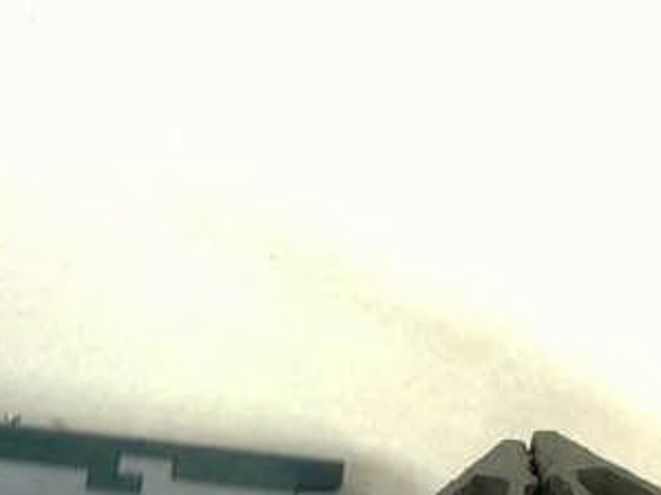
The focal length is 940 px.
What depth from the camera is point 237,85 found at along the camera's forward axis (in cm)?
40.4

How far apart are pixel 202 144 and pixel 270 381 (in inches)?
4.04

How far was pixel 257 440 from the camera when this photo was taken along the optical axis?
0.365m

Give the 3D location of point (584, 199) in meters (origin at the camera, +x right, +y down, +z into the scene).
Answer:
(0.102, -0.019, 0.365)

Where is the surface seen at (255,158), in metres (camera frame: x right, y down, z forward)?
(-0.029, -0.036, 0.395)

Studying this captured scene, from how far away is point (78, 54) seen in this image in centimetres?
42.1

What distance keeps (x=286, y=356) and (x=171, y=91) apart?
0.123 m

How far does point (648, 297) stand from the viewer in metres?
0.351

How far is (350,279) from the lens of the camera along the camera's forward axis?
1.229 ft

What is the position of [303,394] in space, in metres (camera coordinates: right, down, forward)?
(-0.009, 0.057, 0.366)

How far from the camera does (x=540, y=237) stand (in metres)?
0.365

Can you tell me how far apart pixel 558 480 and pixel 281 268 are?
27.1 cm

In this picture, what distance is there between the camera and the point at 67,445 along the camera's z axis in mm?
288

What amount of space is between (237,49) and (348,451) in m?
0.174

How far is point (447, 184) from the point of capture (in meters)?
0.377

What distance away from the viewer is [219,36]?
16.19 inches

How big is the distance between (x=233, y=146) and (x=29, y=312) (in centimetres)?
10.5

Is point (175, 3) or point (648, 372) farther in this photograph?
point (175, 3)

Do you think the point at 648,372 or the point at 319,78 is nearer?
the point at 648,372
